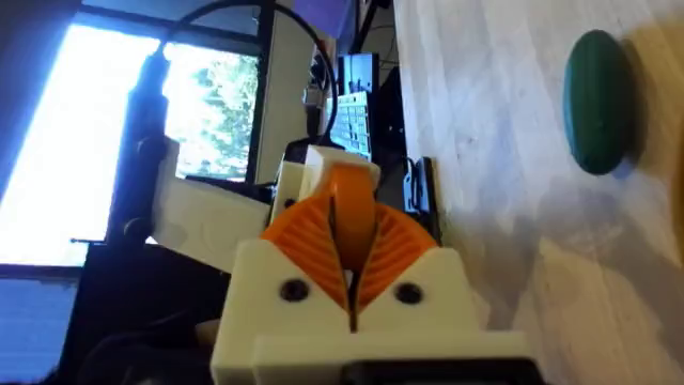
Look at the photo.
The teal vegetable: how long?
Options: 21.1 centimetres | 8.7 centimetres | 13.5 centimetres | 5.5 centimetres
8.7 centimetres

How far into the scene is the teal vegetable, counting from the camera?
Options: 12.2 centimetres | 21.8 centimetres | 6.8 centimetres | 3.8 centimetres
21.8 centimetres

